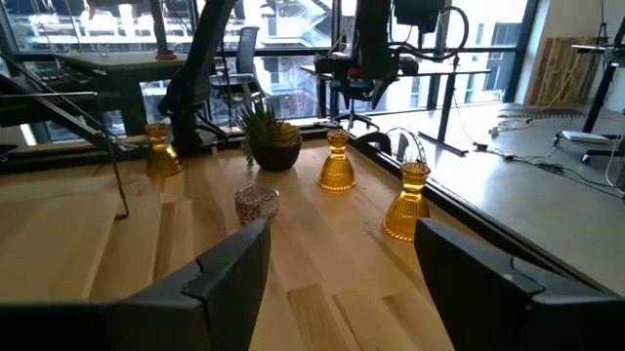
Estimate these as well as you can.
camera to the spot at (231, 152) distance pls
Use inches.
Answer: 28.1 inches.
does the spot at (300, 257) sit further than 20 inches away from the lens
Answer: No.
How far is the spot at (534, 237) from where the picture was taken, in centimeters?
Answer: 188.6 centimeters.
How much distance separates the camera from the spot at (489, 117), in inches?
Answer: 171.6 inches.
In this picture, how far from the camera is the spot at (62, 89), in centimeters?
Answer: 95.7 centimeters.
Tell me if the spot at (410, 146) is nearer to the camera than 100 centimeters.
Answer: No.
